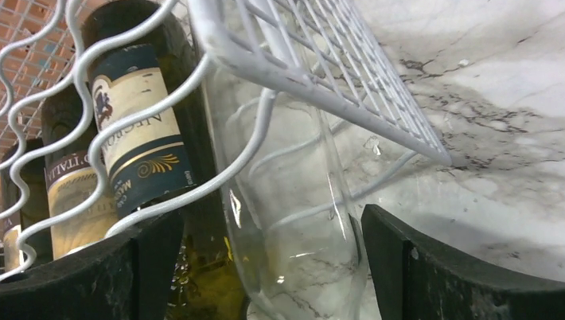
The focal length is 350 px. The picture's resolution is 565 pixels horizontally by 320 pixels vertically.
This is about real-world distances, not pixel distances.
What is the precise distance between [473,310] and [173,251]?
10.9 cm

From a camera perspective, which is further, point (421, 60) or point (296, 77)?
point (421, 60)

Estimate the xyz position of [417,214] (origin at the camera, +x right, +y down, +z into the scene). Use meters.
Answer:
(0.068, 0.028, 0.173)

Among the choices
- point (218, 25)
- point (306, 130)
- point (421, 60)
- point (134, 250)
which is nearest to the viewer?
point (218, 25)

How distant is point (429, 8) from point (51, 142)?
0.931 feet

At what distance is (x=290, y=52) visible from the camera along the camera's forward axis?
0.241 ft

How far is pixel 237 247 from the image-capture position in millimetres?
195

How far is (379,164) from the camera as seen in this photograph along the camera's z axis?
189 millimetres

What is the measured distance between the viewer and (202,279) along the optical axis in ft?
0.56

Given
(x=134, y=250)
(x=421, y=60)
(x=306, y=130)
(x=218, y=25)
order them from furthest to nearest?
(x=306, y=130) → (x=421, y=60) → (x=134, y=250) → (x=218, y=25)

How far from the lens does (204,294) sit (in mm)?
172

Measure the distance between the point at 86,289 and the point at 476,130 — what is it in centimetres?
16.6

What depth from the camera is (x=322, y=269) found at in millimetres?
200

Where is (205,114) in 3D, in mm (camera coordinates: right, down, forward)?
(-49, -29, 221)

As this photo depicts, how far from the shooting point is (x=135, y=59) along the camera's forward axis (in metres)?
0.21

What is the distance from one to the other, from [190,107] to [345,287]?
13.8cm

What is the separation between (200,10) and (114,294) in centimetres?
7.4

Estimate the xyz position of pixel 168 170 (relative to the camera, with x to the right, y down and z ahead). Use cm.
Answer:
(-6.0, 0.6, 18.3)

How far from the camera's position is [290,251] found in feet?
0.71

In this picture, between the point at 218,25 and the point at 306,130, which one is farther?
the point at 306,130

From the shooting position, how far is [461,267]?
0.256ft

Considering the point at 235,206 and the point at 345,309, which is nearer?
the point at 345,309
